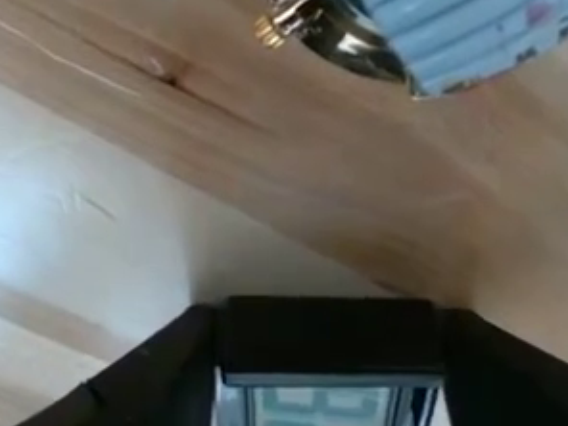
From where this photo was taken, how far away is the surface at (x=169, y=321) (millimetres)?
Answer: 100 mm
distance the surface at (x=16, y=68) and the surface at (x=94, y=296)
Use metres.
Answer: 0.038 m
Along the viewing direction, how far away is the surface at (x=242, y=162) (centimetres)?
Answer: 8.2 cm
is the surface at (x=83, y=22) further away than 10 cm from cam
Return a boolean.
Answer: false
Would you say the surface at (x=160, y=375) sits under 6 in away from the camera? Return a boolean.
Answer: true
